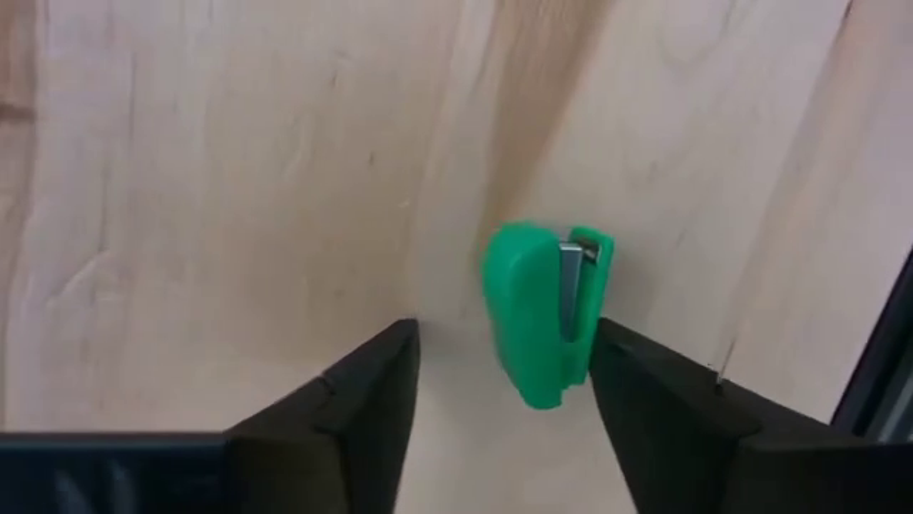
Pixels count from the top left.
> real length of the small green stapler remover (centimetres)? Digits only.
3.3
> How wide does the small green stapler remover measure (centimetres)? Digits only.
2.2
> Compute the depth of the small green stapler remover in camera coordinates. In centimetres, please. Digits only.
8.6
